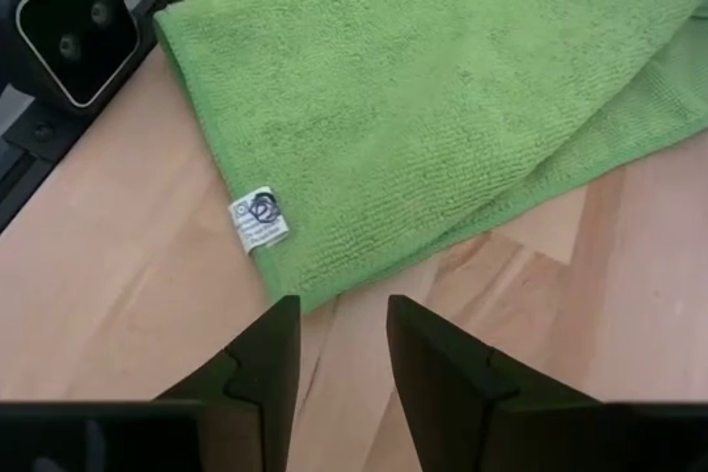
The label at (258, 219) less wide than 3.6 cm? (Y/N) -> Y
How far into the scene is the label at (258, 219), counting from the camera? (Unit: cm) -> 15.3 cm
